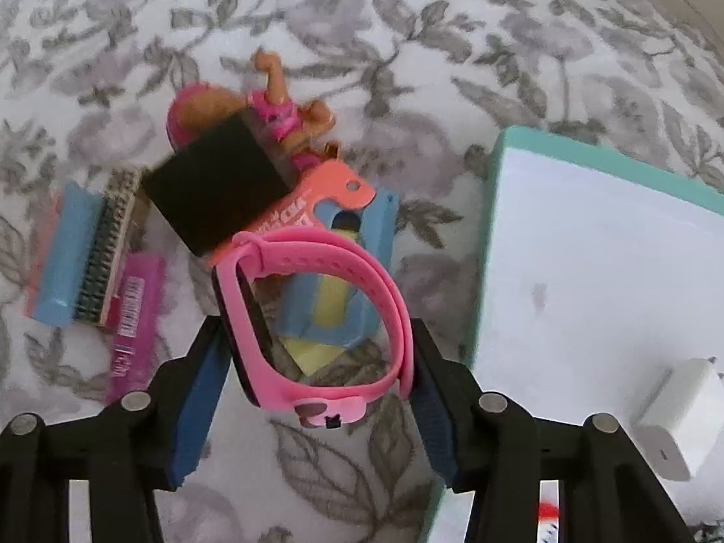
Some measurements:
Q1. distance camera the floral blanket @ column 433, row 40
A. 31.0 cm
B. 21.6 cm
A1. B. 21.6 cm

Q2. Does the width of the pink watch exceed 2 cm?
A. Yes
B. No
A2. A. Yes

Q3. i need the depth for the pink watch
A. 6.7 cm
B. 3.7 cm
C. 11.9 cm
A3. C. 11.9 cm

